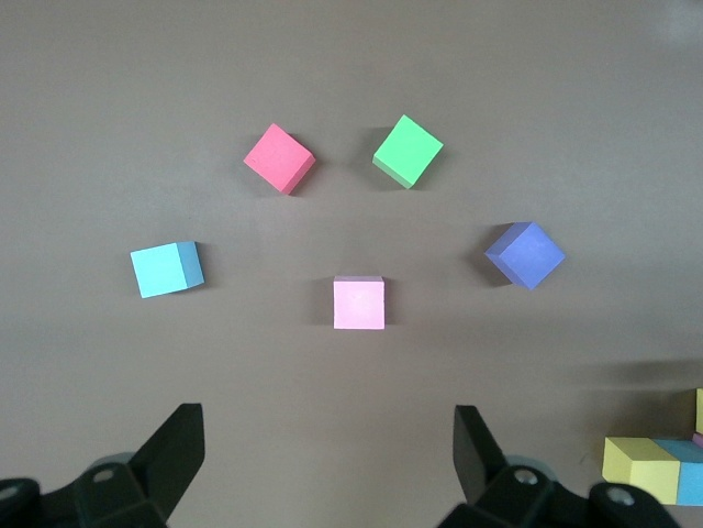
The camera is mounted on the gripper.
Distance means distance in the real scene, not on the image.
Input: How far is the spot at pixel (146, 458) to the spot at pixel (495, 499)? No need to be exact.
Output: Best guess: 9 cm.
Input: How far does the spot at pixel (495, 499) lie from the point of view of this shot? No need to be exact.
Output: Estimated at 10 cm.
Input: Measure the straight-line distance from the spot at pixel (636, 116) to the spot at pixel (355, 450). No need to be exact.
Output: About 60 cm, straight-line.
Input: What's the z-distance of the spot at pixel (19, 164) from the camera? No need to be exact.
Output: The spot at pixel (19, 164) sits about 57 cm away.
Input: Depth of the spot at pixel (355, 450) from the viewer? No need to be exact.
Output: Somewhere near 61 cm.
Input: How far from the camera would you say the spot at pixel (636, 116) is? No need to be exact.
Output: It's about 56 cm away.
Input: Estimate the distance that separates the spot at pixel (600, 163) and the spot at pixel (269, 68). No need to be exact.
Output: Around 46 cm, point to point.
